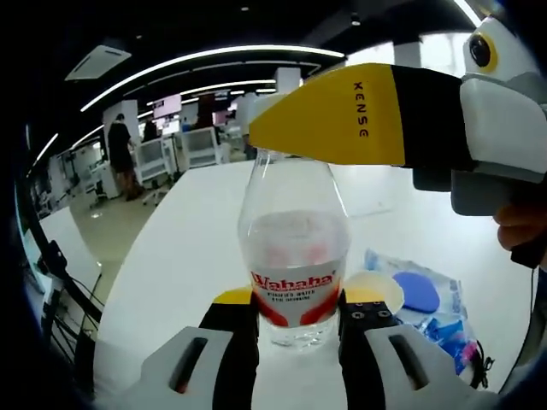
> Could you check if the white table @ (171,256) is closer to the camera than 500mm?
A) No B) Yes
B) Yes
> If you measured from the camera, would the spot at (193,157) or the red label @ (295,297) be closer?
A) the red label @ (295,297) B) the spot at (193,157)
A) the red label @ (295,297)
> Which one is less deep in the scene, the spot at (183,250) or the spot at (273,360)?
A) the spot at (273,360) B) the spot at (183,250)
A) the spot at (273,360)
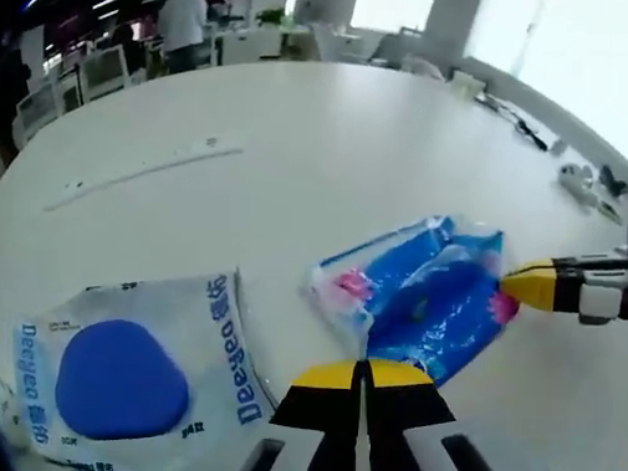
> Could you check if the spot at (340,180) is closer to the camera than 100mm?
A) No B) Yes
A) No
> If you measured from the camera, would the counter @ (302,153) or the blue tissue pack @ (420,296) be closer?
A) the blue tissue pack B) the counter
A) the blue tissue pack
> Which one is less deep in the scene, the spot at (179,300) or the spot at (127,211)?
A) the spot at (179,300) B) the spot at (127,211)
A) the spot at (179,300)
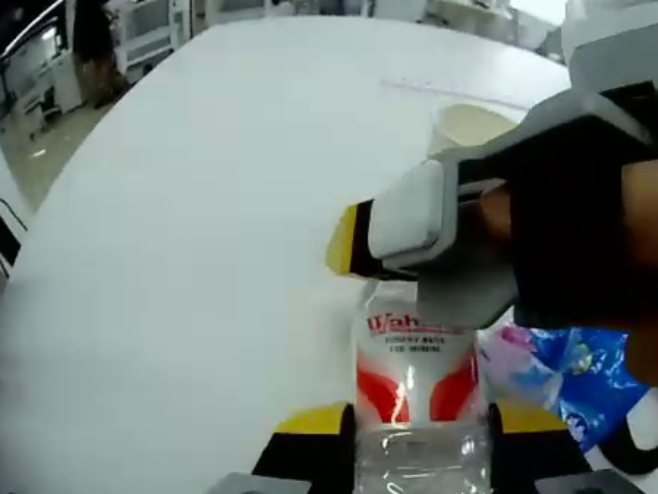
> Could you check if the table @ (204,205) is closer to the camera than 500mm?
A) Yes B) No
A) Yes
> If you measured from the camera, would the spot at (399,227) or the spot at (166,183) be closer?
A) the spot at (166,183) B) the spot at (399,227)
B) the spot at (399,227)
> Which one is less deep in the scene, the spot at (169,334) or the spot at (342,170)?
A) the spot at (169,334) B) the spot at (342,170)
A) the spot at (169,334)
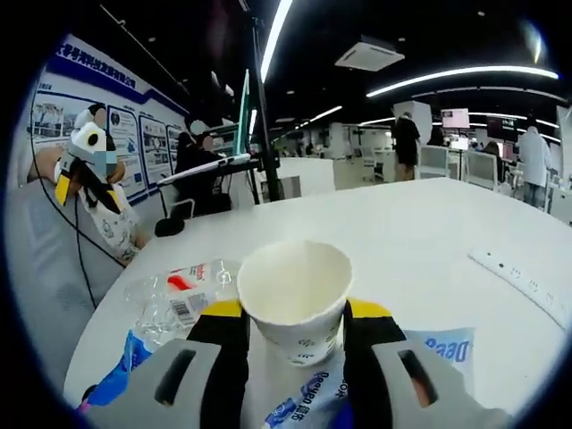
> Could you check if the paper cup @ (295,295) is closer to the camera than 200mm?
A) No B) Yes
B) Yes
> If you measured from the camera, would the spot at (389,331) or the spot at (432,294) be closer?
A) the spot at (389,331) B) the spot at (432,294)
A) the spot at (389,331)
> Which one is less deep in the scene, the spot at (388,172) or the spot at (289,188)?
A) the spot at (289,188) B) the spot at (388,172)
A) the spot at (289,188)
